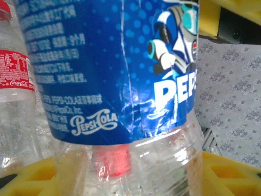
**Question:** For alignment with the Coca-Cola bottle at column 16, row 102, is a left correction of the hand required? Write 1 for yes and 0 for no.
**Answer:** 1

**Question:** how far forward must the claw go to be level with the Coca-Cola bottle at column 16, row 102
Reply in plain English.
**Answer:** Around 13.0cm forward.

